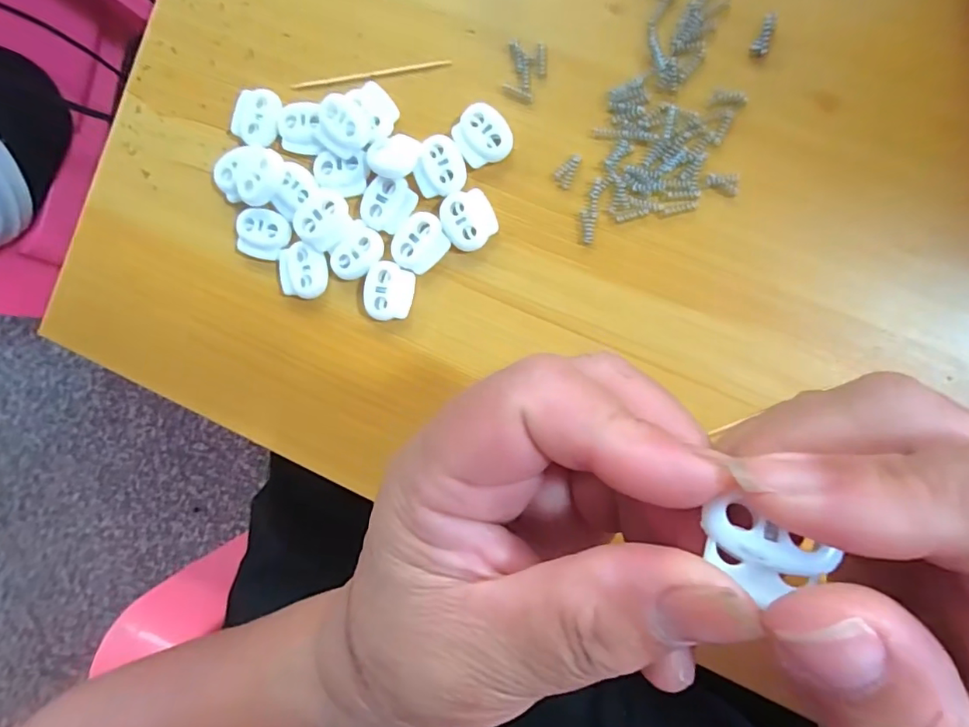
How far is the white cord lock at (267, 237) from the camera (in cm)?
20.4
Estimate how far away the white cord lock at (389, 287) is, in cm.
19.9
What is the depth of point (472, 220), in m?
0.191
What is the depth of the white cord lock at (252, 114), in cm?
20.6
